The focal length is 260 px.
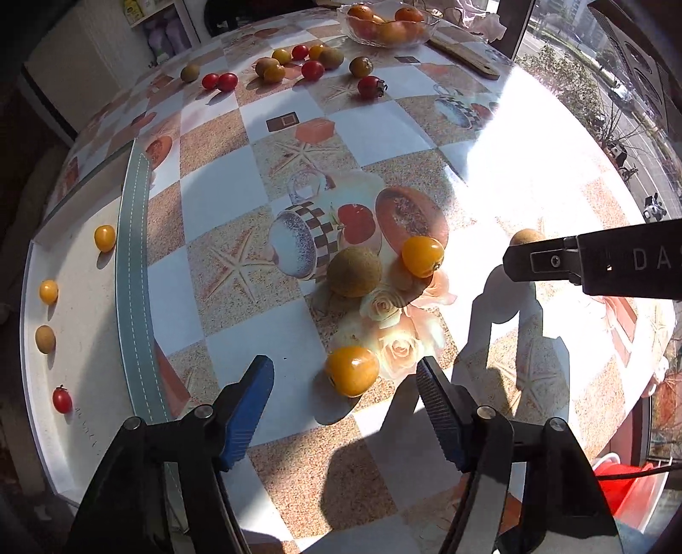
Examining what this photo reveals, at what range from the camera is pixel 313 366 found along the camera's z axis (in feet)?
0.423

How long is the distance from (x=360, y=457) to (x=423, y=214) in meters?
0.141

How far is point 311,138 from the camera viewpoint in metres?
0.169

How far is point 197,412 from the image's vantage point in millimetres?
69

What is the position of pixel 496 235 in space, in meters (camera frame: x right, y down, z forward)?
(0.097, -0.035, 0.143)

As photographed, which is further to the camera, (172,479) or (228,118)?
(228,118)

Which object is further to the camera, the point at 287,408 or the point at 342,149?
the point at 342,149

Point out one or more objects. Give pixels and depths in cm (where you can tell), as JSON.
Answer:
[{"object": "wooden board", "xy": [464, 56]}, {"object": "white tray", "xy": [81, 298]}, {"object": "tan round fruit", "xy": [353, 271], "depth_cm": 11.8}, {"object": "yellow tomato", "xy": [352, 370], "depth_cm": 10.7}, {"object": "red tomato", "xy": [62, 399]}, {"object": "grey-green strip", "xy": [134, 298], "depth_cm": 12.4}]

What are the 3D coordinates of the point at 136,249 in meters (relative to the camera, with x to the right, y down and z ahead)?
(-0.141, -0.028, 0.137)

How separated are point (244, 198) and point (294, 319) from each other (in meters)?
0.088

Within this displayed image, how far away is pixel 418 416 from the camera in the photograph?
0.391 ft

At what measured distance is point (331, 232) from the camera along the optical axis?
5.81 inches

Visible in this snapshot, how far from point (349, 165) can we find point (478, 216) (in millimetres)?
90

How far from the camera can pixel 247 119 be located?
0.599 ft

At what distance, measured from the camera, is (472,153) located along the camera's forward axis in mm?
161

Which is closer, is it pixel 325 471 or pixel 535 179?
pixel 325 471

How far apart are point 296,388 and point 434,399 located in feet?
0.227

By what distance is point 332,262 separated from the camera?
0.124 meters
